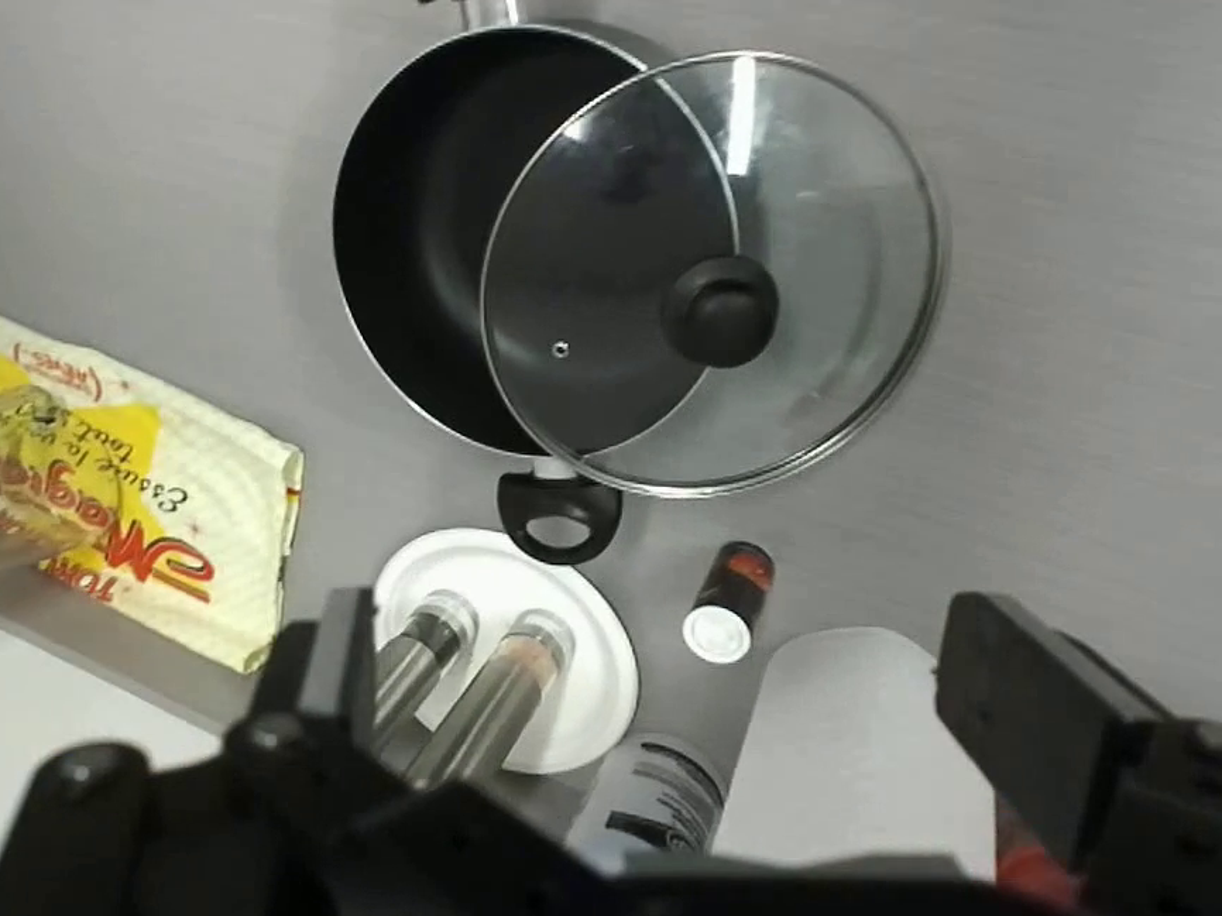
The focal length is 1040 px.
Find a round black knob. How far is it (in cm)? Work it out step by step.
Location: (723, 294)
Opposite edges: (662, 311), (778, 311)
Size in pixels = 778 − 662 = 116 px
Real size ≈ 5.7 cm
Depth = focal length × real size ÷ size in pixels = 1040 × 5.7 ÷ 116 = 51.1 cm
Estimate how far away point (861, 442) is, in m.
0.649
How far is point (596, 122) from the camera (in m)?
0.507
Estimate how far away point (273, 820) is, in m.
0.106
